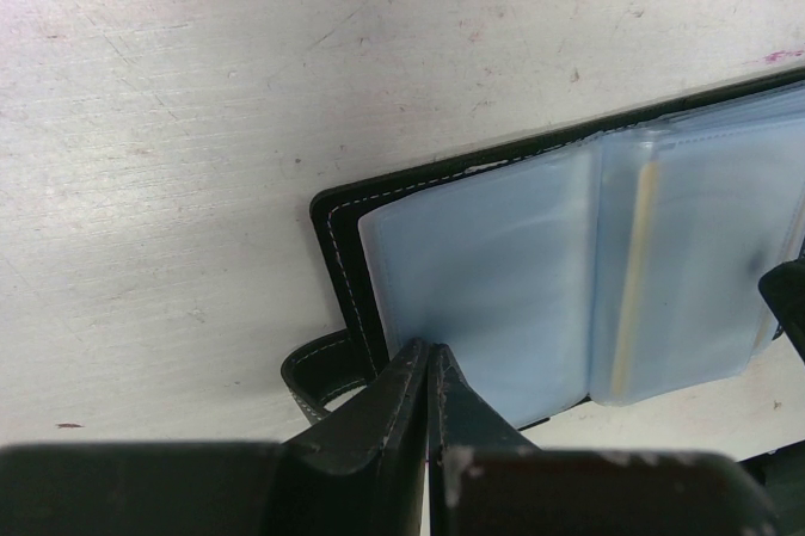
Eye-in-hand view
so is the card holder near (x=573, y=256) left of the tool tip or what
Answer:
no
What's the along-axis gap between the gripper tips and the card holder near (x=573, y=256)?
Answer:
2.1 centimeters
